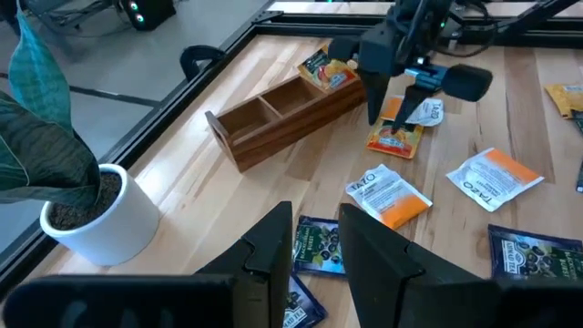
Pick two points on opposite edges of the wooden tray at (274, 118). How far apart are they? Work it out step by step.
Real span ≈ 9.1 cm
Opposite edges: (274, 86), (303, 137)
Apparent span = √((303 − 274)² + (137 − 86)²) = 59 px
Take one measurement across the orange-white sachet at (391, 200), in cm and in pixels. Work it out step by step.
Real span ≈ 7.6 cm
Opposite edges: (362, 176), (411, 217)
Apparent span = √((411 − 362)² + (217 − 176)²) = 64 px
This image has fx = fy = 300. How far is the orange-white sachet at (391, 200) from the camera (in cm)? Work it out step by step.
Distance from the camera = focal length × real span ÷ apparent span = 300 × 7.6 ÷ 64 = 35.6 cm
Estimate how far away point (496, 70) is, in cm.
47.7
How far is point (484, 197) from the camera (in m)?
0.325
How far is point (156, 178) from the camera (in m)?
0.426
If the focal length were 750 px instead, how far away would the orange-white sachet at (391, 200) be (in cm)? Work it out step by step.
Distance from the camera = focal length × real span ÷ apparent span = 750 × 7.6 ÷ 64 = 89.1 cm
